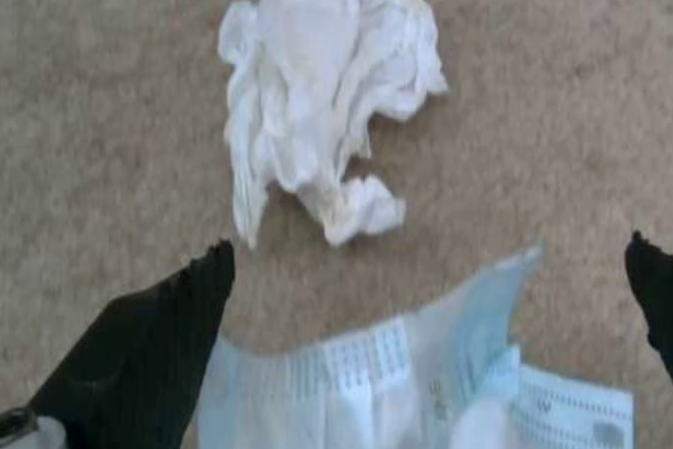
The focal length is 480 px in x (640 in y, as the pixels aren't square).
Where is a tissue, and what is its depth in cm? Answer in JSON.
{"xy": [332, 50], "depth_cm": 18.3}
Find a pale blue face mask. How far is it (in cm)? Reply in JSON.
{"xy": [400, 444], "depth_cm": 12.6}
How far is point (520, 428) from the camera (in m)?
0.129
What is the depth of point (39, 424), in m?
0.067
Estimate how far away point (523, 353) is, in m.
0.144
